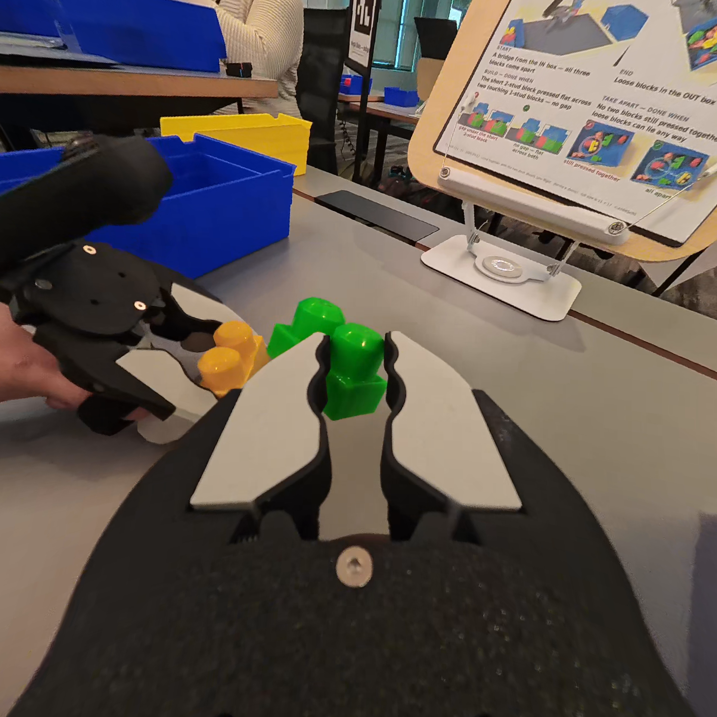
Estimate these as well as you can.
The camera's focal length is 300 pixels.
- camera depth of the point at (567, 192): 32.2 cm
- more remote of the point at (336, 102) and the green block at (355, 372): The point at (336, 102)
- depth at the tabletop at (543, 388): 31.5 cm
